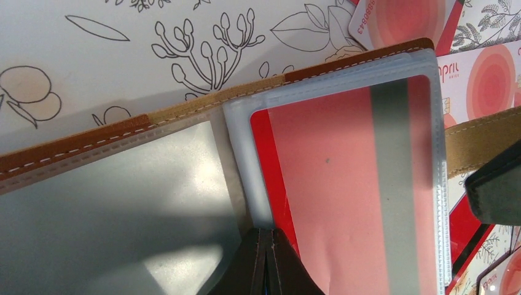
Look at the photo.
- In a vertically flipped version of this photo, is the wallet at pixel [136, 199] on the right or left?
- Left.
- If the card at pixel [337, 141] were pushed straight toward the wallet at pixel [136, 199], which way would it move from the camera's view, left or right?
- Left.
